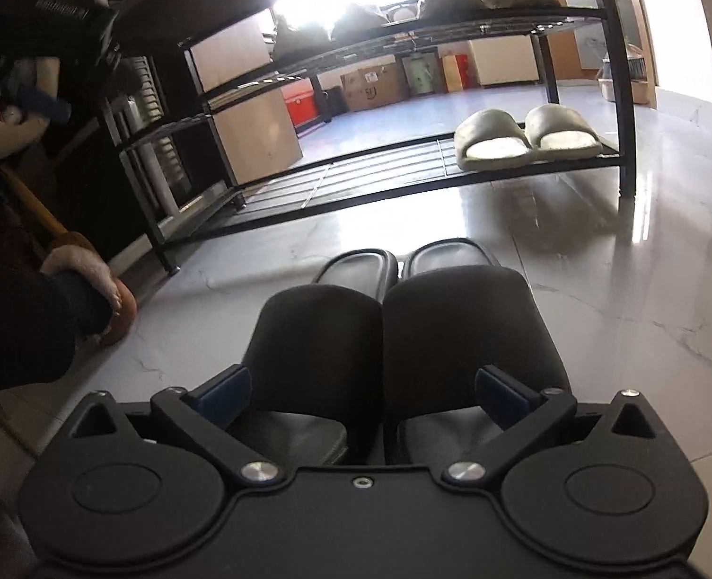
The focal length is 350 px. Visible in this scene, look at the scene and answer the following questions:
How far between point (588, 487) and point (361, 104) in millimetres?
2945

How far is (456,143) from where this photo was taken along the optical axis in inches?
18.16

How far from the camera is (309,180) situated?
32.42 inches

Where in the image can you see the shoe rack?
(409, 183)

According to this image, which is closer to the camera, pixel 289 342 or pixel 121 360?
pixel 289 342

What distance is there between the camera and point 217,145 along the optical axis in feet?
2.51

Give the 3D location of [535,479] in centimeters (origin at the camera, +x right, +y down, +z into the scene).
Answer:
(3.1, 3.3, 5.0)

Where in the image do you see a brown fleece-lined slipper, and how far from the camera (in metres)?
(126,306), 0.452 metres

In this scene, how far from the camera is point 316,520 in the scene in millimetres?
46

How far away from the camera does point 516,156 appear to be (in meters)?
0.38

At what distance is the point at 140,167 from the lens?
659 millimetres

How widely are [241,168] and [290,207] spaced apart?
294mm

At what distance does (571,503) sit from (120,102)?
85.4 cm

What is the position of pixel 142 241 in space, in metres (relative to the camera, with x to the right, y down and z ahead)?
(-0.422, -0.094, 0.605)

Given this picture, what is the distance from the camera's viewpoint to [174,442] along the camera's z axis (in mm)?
71

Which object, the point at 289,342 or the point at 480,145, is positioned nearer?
the point at 289,342

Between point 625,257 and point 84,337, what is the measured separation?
2.279 feet

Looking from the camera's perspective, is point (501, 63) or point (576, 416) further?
point (501, 63)

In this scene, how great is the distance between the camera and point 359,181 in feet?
2.33
